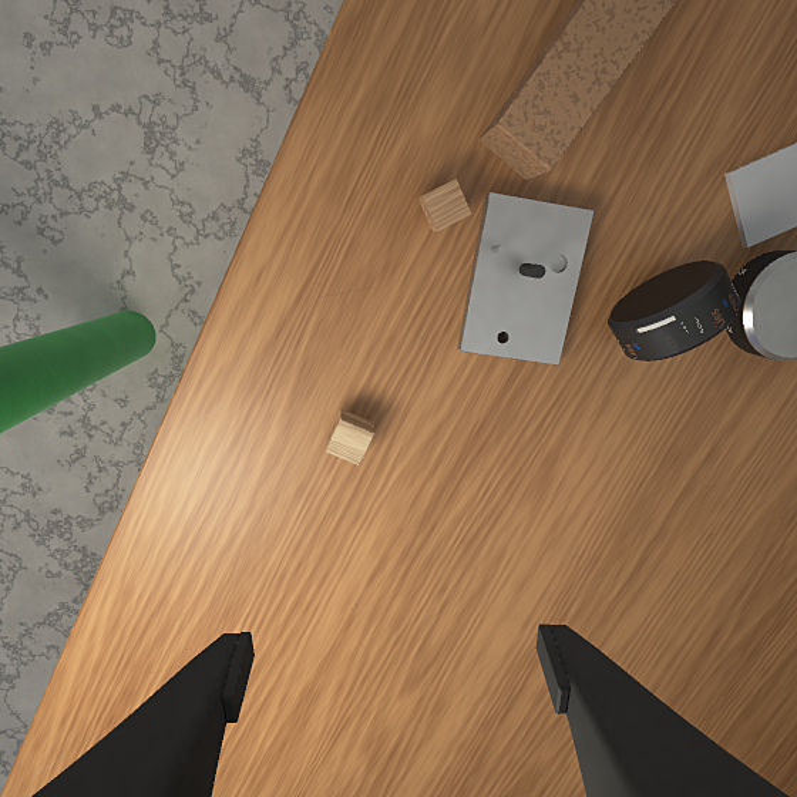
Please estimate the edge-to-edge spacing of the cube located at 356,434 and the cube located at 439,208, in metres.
0.156
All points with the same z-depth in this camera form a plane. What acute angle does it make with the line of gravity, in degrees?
75
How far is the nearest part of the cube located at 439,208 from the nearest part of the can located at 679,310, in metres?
0.131
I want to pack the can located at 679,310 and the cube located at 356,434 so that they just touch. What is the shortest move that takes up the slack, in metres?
0.194
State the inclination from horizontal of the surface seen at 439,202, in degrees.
0
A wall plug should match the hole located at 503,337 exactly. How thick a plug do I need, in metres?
0.009
